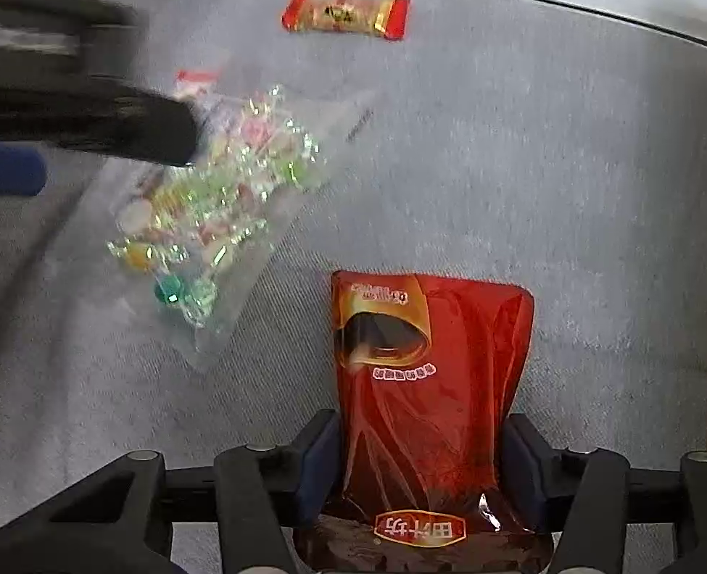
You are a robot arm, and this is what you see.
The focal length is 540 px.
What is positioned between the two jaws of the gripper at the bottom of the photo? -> A red and dark brown packet is between the two jaws of the gripper.
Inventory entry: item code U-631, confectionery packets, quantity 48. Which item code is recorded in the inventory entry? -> Item code U-631.
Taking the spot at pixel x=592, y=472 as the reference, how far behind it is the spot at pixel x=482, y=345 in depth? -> ~62 mm
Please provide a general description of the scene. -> A black gripper at the bottom of the view is positioned around a packet on a grey surface. A clear bag of colourful wrapped sweets lies to the left, and a small wrapped item lies near the top. Part of another dark device is visible at the upper left.
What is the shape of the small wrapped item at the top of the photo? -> The small wrapped item is roughly rectangular.
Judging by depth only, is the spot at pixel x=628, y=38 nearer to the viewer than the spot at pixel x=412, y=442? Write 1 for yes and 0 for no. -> 0
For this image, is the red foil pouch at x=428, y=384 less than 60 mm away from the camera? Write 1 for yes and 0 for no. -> 0
